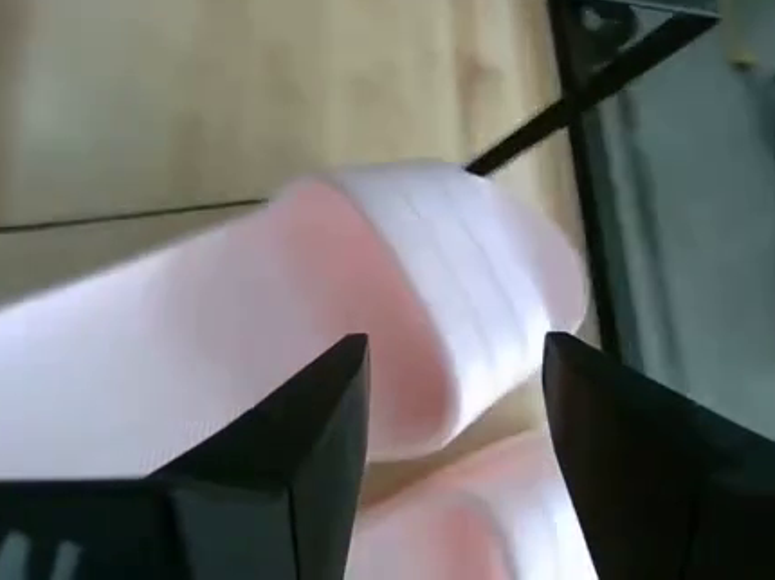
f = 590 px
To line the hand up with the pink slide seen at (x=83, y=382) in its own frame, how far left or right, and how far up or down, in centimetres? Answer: left 9.4 centimetres and down 2.7 centimetres
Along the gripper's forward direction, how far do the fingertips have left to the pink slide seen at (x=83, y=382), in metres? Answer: 0.032 metres
